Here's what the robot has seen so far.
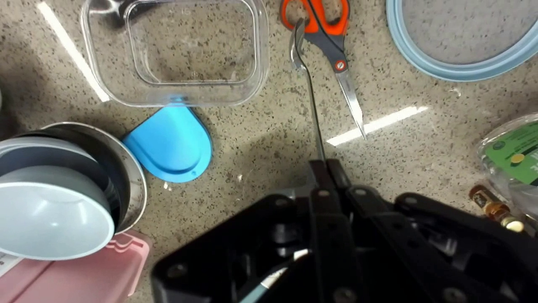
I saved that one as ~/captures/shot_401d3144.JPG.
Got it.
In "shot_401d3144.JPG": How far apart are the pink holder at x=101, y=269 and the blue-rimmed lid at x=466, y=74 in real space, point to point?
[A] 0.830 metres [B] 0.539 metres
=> B
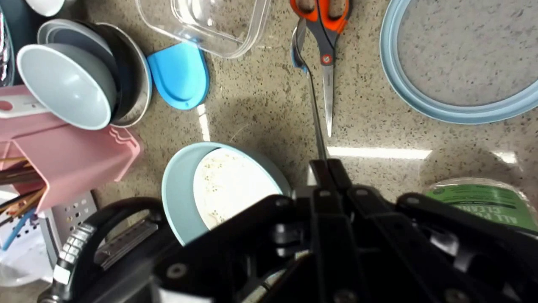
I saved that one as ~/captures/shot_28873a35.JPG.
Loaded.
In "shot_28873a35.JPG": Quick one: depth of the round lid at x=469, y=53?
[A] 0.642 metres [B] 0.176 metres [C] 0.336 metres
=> C
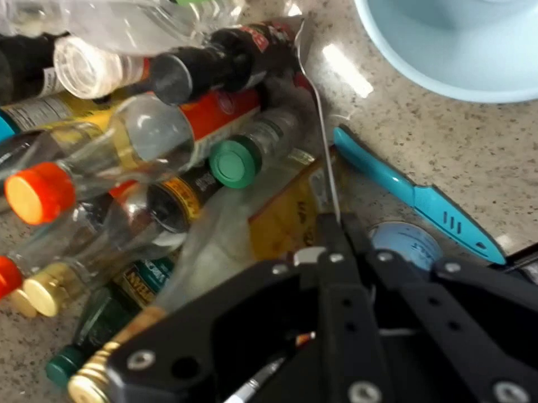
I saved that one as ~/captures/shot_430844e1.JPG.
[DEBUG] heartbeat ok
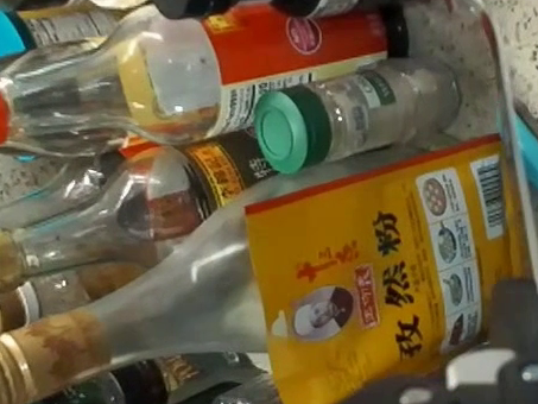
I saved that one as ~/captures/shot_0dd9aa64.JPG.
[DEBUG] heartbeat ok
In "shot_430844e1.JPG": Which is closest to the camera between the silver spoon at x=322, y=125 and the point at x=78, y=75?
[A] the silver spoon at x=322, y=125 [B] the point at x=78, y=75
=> B
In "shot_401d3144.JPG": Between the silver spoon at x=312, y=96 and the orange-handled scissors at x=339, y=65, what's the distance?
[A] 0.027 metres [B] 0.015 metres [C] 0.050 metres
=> C
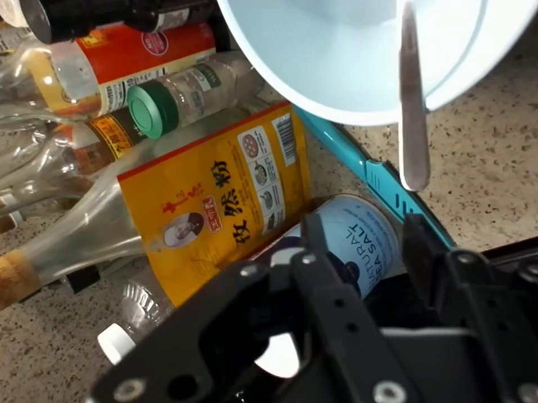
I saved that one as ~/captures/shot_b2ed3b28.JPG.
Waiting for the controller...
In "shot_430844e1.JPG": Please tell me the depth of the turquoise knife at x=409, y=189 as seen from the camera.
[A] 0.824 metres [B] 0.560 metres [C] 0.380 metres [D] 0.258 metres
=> C
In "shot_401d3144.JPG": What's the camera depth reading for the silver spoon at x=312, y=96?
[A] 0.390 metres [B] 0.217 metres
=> A
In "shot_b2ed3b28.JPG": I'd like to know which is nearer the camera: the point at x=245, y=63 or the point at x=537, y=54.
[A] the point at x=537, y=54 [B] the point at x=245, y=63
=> A
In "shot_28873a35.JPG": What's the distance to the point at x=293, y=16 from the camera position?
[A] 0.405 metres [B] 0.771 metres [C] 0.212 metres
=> A
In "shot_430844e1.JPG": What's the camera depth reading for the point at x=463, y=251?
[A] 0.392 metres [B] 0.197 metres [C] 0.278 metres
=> A
